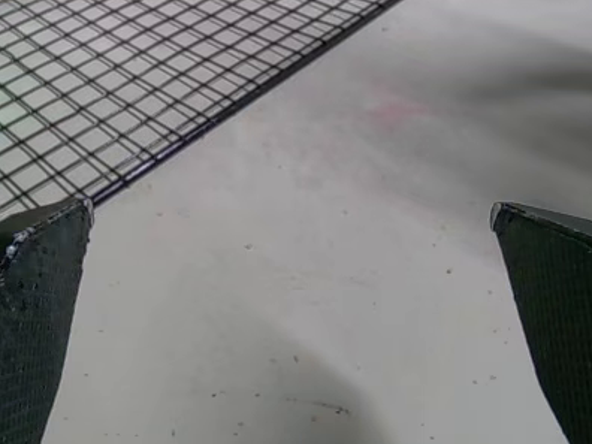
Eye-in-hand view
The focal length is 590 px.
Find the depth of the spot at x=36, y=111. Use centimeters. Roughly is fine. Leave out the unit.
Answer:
21
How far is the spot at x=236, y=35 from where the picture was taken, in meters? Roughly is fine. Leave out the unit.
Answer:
0.24
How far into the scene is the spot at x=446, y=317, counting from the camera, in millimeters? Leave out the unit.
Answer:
152
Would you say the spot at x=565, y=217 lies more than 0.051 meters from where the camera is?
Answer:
Yes
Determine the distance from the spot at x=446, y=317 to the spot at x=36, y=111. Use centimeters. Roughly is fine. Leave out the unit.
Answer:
16
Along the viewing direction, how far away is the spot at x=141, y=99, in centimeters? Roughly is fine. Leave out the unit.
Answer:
21
